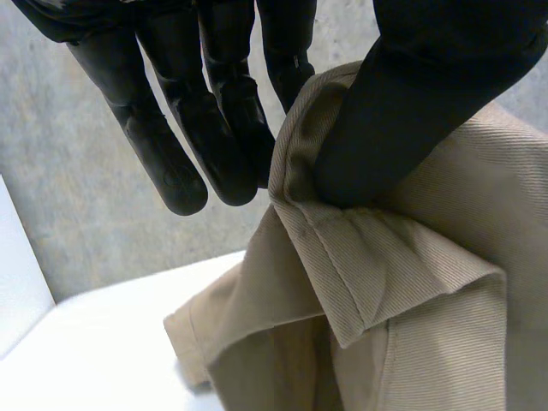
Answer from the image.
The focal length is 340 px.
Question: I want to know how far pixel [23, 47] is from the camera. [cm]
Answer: 59.1

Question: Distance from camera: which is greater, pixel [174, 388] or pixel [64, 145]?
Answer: pixel [64, 145]

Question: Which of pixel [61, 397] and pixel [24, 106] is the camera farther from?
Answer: pixel [24, 106]

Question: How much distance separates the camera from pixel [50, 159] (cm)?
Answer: 63.2

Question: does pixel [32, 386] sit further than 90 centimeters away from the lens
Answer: no

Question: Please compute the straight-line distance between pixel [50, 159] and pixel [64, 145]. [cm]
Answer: 3.8

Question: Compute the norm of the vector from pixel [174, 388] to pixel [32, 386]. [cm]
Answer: 21.0

